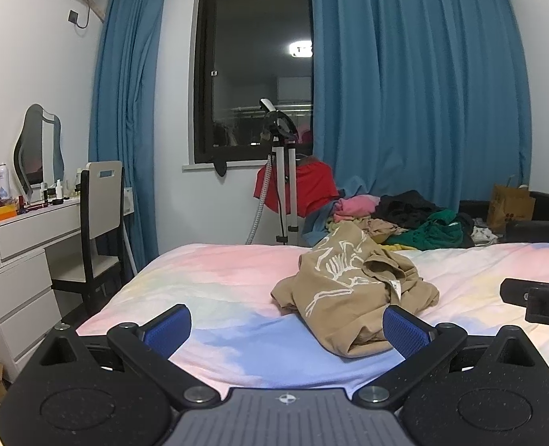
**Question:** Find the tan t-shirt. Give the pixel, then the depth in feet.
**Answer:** (349, 293), 1.5 ft

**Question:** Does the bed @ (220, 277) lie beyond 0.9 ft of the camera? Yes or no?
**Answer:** yes

